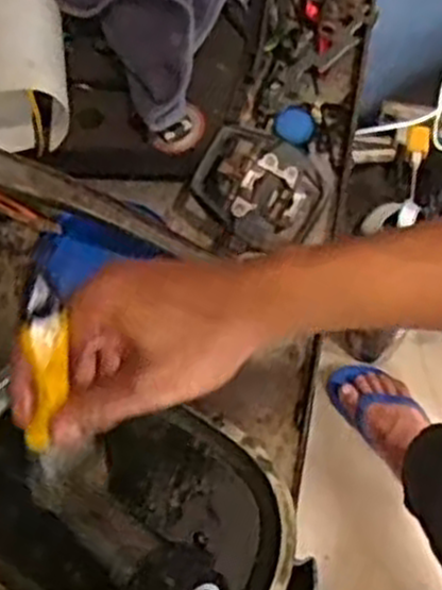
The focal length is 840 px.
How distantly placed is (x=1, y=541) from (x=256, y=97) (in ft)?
1.153

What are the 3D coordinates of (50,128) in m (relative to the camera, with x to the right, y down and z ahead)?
(-0.119, -0.117, 0.584)

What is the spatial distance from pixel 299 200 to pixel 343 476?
85.3cm

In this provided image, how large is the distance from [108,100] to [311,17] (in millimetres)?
187

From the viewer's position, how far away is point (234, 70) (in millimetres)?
592

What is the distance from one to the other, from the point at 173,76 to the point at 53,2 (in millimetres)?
108

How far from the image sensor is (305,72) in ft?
2.106

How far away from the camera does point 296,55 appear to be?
0.643 meters

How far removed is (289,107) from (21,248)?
8.84 inches

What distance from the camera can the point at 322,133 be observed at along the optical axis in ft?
2.059

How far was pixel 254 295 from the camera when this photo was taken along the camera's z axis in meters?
0.436

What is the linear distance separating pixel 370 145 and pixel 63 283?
0.738 metres

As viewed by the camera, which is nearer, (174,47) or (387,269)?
(387,269)

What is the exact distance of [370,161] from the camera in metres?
1.263

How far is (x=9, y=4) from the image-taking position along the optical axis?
554mm

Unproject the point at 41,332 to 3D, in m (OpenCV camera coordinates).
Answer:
(-0.087, 0.017, 0.423)

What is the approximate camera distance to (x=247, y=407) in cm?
57.3

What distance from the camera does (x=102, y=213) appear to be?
0.548m

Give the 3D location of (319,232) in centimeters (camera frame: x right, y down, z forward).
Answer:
(7.0, -4.5, 59.8)
